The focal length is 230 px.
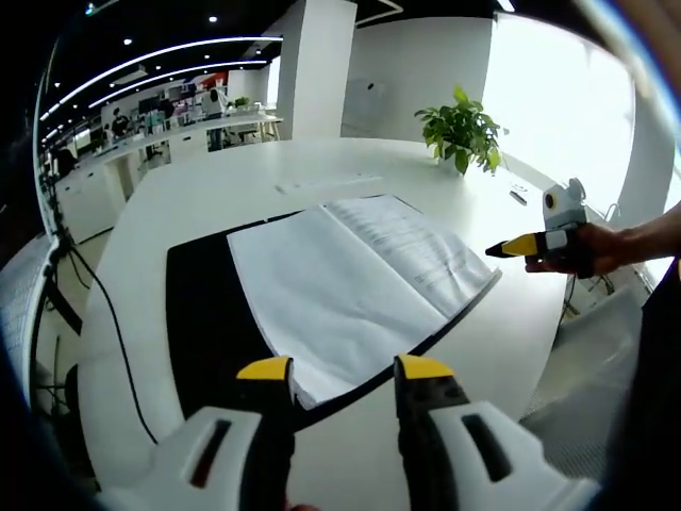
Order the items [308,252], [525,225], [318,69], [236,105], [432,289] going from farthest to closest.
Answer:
[236,105] > [318,69] > [525,225] > [308,252] > [432,289]

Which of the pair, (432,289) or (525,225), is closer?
(432,289)

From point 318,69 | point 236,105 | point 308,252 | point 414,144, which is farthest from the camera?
point 236,105

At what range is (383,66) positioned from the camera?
93.97 inches

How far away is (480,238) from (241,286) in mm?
458

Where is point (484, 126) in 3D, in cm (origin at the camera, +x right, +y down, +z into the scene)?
(56.5, -51.8, 65.8)

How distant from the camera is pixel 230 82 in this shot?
434.1 cm

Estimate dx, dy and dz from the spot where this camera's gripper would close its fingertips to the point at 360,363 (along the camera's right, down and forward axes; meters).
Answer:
(0.012, 0.046, 0.084)

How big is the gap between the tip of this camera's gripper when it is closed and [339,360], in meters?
0.096

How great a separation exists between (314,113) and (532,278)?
2934 millimetres

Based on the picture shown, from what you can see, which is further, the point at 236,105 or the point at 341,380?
the point at 236,105

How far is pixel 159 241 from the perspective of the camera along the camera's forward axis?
30.9cm

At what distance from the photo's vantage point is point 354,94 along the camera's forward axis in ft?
9.639

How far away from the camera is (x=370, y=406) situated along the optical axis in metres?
0.169

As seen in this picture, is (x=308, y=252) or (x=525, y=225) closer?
(x=308, y=252)

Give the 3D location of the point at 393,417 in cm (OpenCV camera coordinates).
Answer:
(4.5, 14.6, 16.0)

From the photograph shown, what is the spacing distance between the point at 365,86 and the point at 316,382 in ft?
12.264

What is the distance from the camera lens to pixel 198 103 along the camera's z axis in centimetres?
302.9

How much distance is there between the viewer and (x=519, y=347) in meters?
0.217

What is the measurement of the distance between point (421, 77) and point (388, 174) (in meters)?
2.602

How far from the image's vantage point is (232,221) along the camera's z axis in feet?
1.217

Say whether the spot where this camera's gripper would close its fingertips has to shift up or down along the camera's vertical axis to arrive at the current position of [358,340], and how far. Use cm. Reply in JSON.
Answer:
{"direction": "down", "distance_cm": 2.8}

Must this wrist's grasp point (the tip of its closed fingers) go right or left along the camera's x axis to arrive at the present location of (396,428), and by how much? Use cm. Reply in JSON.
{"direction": "right", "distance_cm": 4.3}

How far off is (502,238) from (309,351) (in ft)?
1.626

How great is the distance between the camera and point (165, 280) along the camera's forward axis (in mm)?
246

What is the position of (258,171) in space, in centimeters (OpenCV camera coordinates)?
(-24.7, -24.1, 58.4)

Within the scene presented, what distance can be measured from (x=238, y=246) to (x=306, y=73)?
9.151 feet
